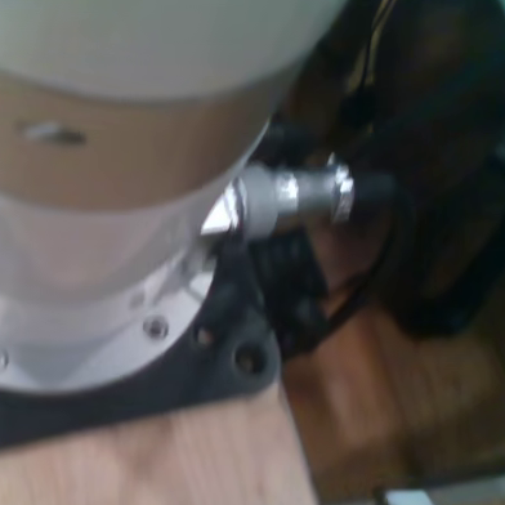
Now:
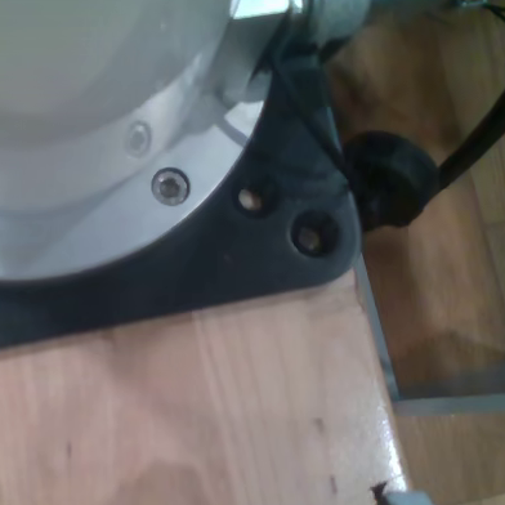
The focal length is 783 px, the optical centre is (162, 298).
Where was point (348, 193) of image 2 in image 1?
[270, 331]
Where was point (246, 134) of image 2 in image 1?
[203, 295]
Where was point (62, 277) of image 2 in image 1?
[86, 388]
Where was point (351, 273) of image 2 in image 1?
[275, 385]
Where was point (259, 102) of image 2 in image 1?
[210, 275]
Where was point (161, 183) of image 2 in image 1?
[150, 326]
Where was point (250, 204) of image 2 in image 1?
[206, 340]
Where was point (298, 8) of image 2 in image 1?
[234, 226]
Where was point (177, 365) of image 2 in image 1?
[160, 450]
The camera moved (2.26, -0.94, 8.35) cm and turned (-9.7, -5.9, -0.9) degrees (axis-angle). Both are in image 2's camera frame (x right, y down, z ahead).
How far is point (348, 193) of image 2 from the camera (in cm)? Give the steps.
In image 1: (270, 331)
Lens distortion: small
With the camera's turn undone = (270, 331) rotated by (9.7, 5.9, 0.9) degrees = (355, 199)
Shift in x = 355 − 348 = 7 px, too small to triangulate
Depth ≈ 18.9 cm
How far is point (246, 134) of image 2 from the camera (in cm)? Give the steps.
In image 1: (203, 295)
Lens distortion: small
With the camera's turn undone = (203, 295) rotated by (9.7, 5.9, 0.9) degrees = (287, 162)
Shift in x = 287 − 246 = 41 px
Pixels from centre = 287 − 162 = 125 px
Depth = (focal length × move right − pixels from centre × move ahead) / shift = (783 × 2.26 − 125 × 8.35) / 41 = (1769.58 − 1043.75) / 41 = 725.83 / 41 = 17.7 cm
